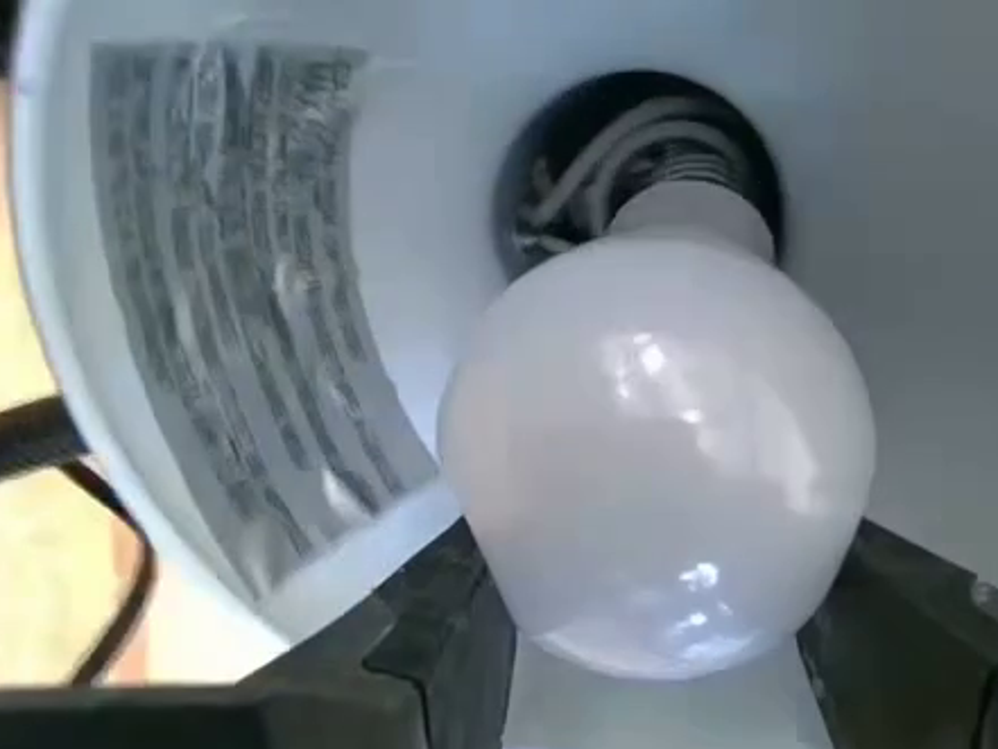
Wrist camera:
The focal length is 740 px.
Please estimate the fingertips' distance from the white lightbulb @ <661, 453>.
Approx. 4.0 cm
